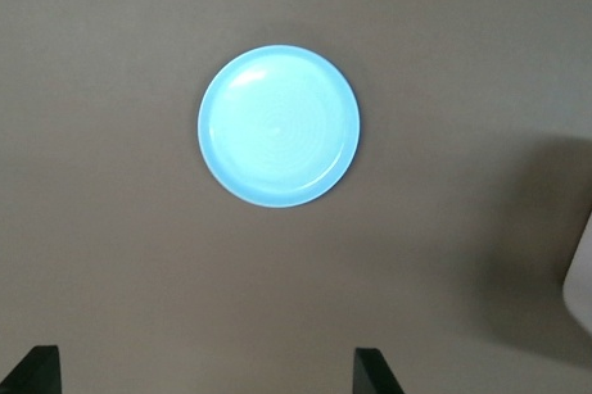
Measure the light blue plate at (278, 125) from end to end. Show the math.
True size ≈ 18.7 cm
Edge pixels: (278, 45), (278, 207)
Size in the image = 207 - 45 = 162 px
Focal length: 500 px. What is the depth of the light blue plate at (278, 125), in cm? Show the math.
Distance = focal length × true size / size in the image = 500 × 18.7 / 162 = 57.7 cm
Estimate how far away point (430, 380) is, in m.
0.617
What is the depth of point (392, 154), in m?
0.578
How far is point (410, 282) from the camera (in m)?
0.600
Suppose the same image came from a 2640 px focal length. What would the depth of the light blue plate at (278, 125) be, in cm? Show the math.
Distance = focal length × true size / size in the image = 2640 × 18.7 / 162 = 304.7 cm
